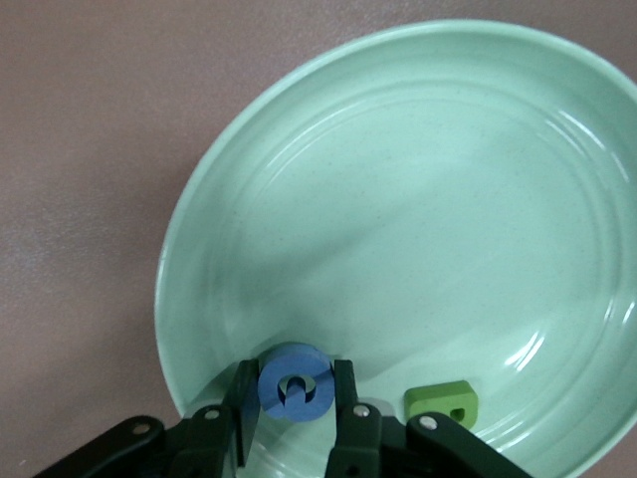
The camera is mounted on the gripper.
How far is it from the light green plate seen at [418, 219] over to the spot at [246, 79]?
1) 25.9 cm
2) 14.6 cm
3) 8.2 cm
Answer:
3) 8.2 cm
What is the distance between the camera and the light green plate seen at [418, 219]?
1) 31.1 cm
2) 15.0 cm
Answer:
2) 15.0 cm
Find the depth of the spot at [401, 296].
1) 5.2 cm
2) 15.9 cm
3) 9.1 cm
Answer:
2) 15.9 cm
Find the distance between the spot at [246, 79] and the camera.
1) 27.7 cm
2) 56.3 cm
3) 6.7 cm
4) 13.6 cm
Answer:
4) 13.6 cm
Between the spot at [618, 254] and the spot at [424, 180], how far is it?
1) 3.0 cm
2) 5.0 cm
3) 8.5 cm
Answer:
3) 8.5 cm
